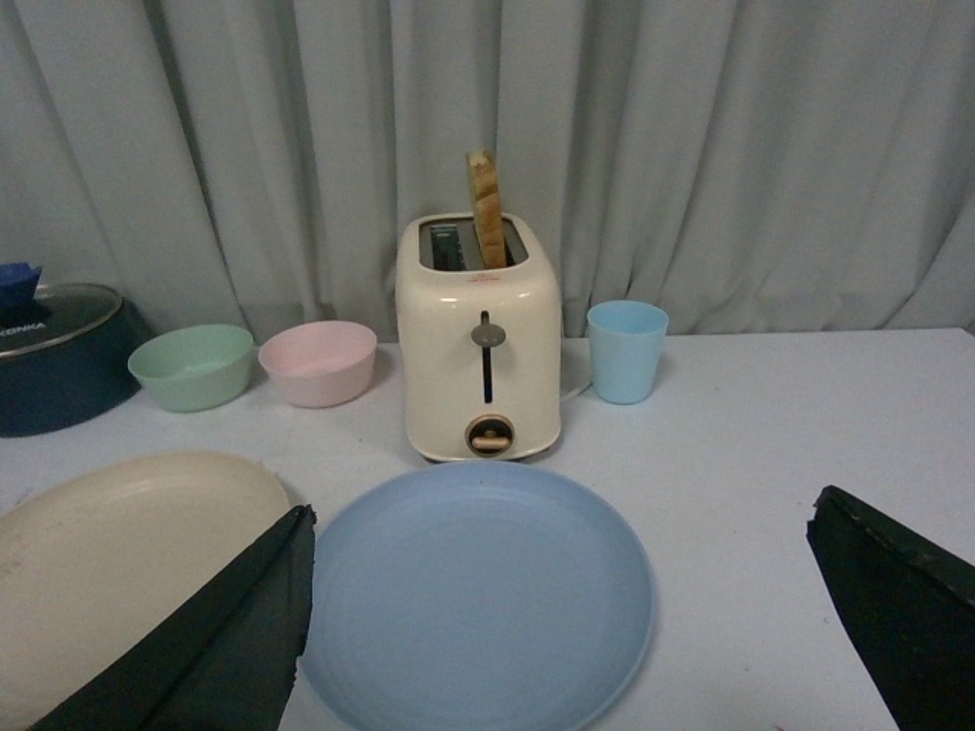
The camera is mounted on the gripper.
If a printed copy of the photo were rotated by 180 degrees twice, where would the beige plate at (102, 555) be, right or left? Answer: Left
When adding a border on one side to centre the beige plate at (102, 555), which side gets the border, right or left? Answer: Left
